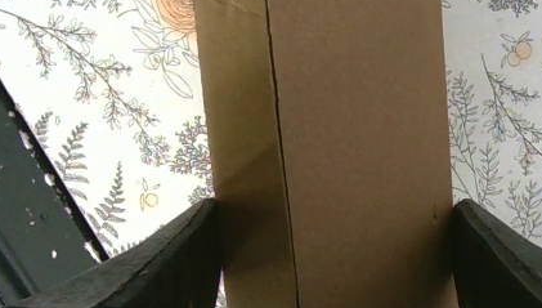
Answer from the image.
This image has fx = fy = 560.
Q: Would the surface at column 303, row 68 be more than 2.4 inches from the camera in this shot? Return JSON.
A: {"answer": true}
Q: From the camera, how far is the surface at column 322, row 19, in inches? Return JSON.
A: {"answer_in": 4.3}
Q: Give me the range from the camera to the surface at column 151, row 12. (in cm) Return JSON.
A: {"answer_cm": 31.5}
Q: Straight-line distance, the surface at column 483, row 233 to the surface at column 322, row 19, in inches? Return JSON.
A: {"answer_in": 2.1}
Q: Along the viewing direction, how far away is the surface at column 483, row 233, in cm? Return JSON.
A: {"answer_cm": 10.7}
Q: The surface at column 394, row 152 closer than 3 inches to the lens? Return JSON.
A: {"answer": false}
